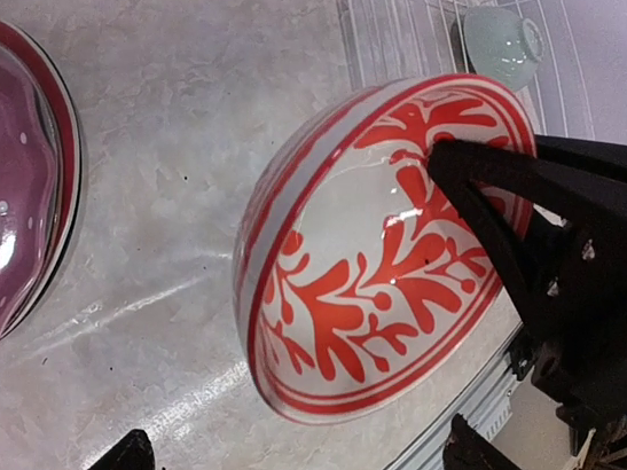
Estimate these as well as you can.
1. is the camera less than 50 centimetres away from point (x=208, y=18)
yep
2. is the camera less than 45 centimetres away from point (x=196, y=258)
yep
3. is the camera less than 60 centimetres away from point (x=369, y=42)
yep
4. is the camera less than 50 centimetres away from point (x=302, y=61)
yep
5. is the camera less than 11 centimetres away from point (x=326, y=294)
nope
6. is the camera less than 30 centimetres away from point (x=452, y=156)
yep
